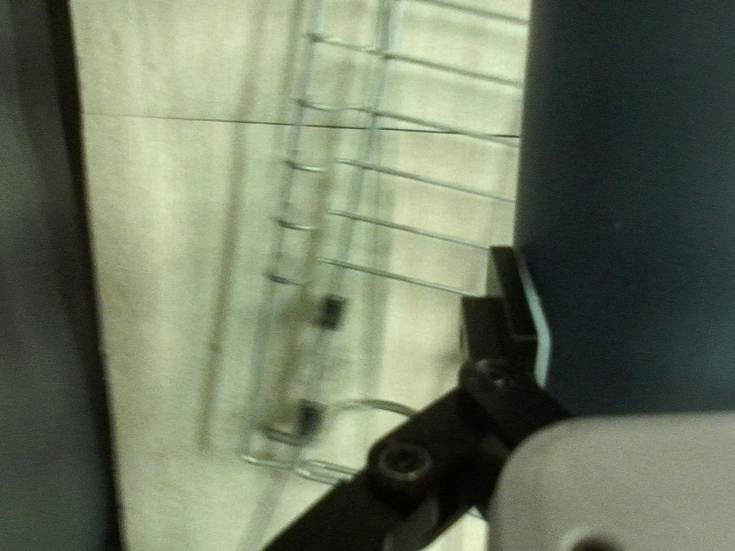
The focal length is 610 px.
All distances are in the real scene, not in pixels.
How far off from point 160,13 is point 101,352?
19.0cm

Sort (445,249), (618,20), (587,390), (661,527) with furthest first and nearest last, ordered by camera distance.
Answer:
1. (445,249)
2. (587,390)
3. (618,20)
4. (661,527)

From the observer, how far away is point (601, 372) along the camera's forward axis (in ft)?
0.426

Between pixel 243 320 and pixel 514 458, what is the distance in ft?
0.915

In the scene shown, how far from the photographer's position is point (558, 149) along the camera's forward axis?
4.47 inches

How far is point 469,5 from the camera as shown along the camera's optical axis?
0.273m

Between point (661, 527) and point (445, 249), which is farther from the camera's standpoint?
point (445, 249)

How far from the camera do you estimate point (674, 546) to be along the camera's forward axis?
0.204 ft

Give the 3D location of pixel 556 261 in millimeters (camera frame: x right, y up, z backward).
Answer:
(40, 3, -125)

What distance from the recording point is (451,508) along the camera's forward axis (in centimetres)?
10.5

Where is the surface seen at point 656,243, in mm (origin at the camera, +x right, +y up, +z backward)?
(53, 6, -106)

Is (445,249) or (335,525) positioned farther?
(445,249)

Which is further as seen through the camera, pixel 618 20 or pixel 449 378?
pixel 449 378

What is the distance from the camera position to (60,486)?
352mm

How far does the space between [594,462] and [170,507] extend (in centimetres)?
37.5

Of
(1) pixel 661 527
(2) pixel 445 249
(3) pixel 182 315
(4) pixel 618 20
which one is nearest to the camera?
(1) pixel 661 527

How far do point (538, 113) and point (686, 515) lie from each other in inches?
3.10

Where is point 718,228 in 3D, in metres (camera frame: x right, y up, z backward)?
(0.060, 0.008, -0.099)

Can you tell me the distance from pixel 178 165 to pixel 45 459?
0.573 feet

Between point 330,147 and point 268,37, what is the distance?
0.057 m

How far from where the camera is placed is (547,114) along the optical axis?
11.4cm

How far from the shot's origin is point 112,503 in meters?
0.393

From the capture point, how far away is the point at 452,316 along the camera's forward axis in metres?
0.322
